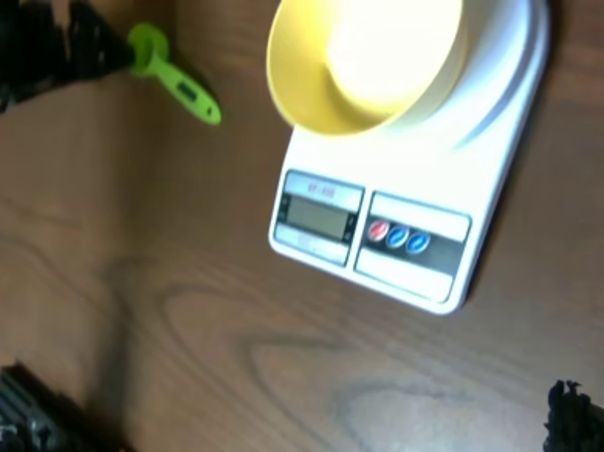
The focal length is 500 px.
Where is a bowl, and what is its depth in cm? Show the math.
Pixel: (366, 54)
Edges: (267, 68), (462, 68)
Apparent span = 462 − 267 = 195 px
Real span ≈ 11.3 cm
Depth = focal length × real span / apparent span = 500 × 11.3 / 195 = 29.0 cm
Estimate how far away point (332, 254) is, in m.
0.35
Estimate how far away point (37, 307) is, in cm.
61.8
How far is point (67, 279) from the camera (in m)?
0.58
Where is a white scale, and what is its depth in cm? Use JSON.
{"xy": [386, 198], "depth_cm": 32.2}
